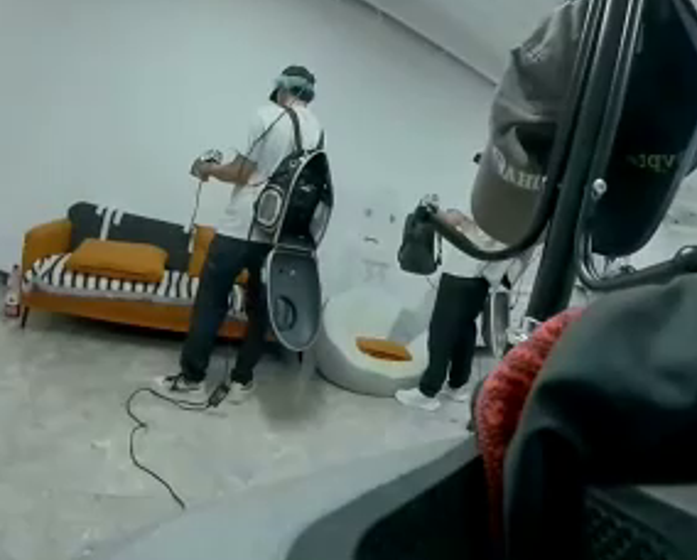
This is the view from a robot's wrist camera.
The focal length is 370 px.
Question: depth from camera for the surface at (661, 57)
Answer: 186 mm

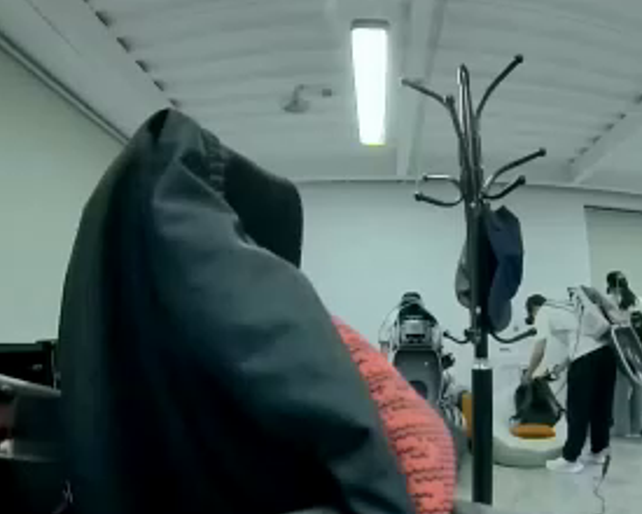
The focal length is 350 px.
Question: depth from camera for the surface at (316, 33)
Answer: 2196 mm

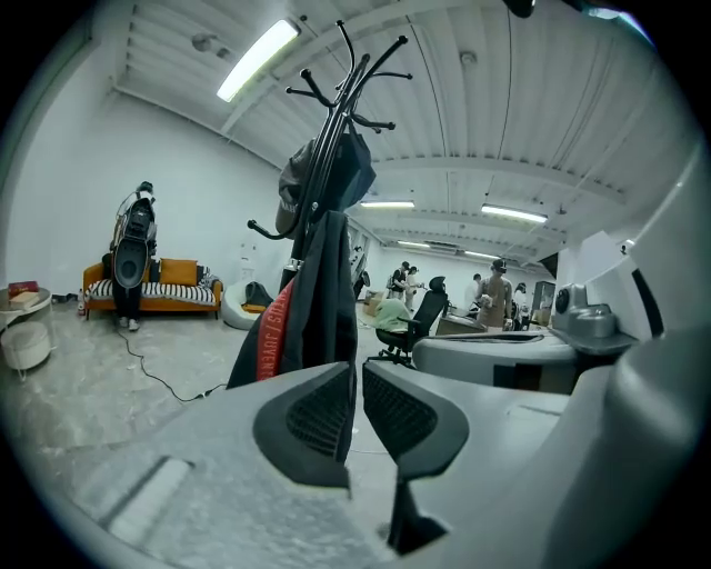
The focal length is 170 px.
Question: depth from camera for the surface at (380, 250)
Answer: 5121 mm

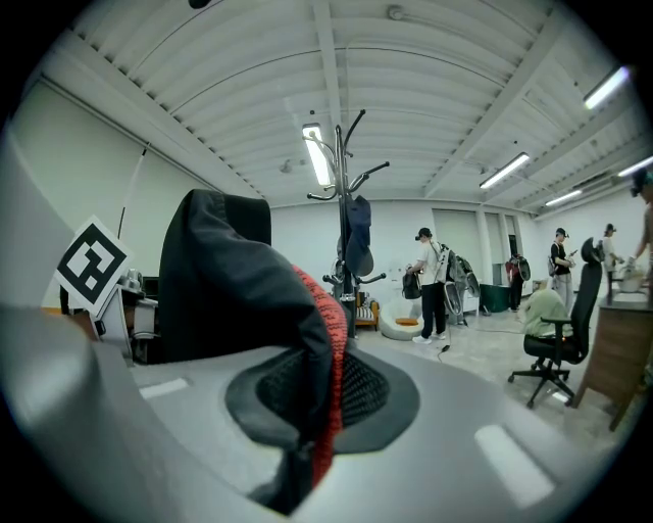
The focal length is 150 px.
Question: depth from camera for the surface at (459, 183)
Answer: 2545 mm

